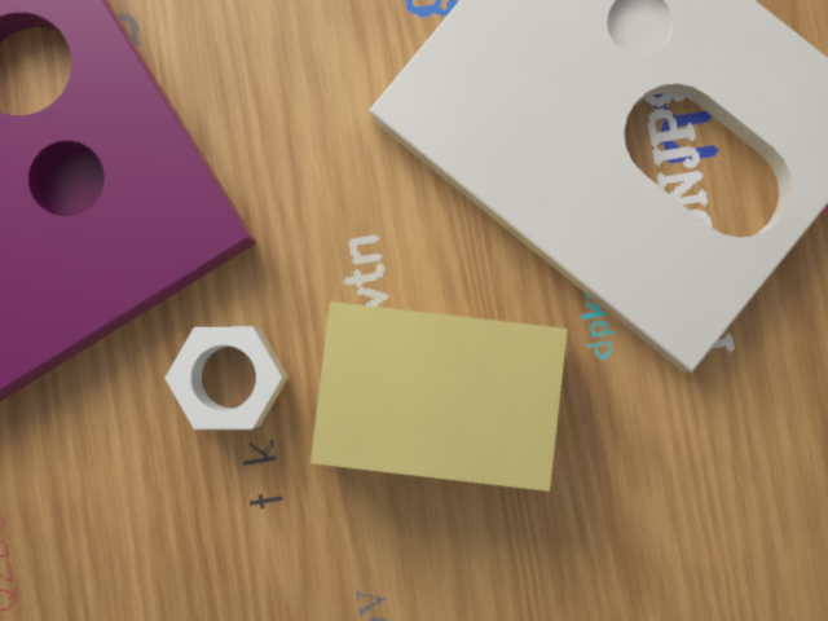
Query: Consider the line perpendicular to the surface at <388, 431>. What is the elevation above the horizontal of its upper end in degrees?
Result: 90 deg.
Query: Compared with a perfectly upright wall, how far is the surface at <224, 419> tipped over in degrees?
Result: 90 deg.
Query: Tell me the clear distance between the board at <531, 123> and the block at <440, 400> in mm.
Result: 13 millimetres.
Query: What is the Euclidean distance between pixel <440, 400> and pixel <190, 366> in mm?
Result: 64 millimetres.
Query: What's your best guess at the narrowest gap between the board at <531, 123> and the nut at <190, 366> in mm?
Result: 62 millimetres.
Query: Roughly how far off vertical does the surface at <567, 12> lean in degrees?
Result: 90 deg.
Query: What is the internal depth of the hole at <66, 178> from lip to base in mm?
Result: 11 millimetres.
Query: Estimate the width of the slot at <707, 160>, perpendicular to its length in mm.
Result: 26 millimetres.
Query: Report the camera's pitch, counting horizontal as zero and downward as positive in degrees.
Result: 87 deg.
